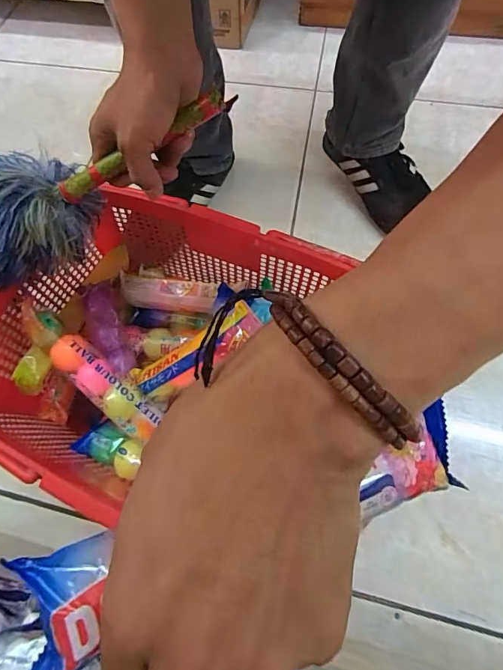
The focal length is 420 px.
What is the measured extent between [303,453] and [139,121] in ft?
0.84

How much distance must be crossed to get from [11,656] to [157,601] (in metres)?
0.26

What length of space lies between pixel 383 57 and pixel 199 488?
53.9 centimetres

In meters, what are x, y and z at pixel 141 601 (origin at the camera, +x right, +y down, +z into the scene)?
(-0.037, 0.082, 0.156)

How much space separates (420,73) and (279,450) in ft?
1.92

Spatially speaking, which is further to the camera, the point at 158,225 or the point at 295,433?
the point at 158,225

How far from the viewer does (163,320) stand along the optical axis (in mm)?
563

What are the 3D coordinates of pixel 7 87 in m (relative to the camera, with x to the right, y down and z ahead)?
(-0.538, -0.541, 0.793)

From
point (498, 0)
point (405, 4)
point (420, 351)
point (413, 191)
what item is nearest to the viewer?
point (420, 351)

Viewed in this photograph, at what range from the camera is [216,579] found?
153 mm

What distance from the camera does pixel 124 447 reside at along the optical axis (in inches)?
18.14

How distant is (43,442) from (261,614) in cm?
37.0

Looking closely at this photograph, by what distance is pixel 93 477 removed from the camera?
0.46 m

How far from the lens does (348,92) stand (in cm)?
56.8

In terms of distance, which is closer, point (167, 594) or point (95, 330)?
point (167, 594)

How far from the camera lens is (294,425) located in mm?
153

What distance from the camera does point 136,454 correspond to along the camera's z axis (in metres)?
0.45

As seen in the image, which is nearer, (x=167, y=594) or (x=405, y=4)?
(x=167, y=594)

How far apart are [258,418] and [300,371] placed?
0.02 m

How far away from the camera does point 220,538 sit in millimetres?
155

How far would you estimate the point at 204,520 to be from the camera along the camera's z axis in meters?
0.16

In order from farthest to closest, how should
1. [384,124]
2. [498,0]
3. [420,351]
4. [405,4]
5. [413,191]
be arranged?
[498,0] > [413,191] > [384,124] > [405,4] > [420,351]

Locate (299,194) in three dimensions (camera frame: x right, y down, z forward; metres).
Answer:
(0.081, -0.248, 0.697)
